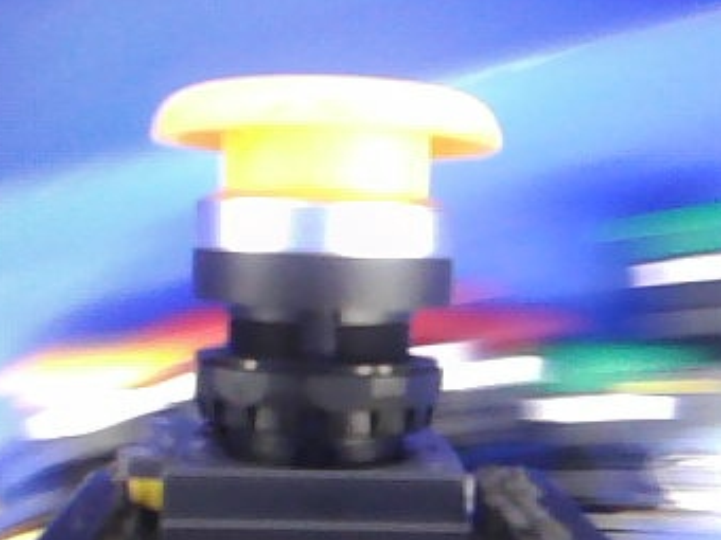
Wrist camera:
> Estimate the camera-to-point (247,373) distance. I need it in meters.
0.102 meters.
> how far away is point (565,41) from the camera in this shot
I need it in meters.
0.291 meters.
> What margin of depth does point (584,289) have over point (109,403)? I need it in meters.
0.040 meters.
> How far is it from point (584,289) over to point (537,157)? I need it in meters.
0.039 meters.
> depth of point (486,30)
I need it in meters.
0.288 meters.
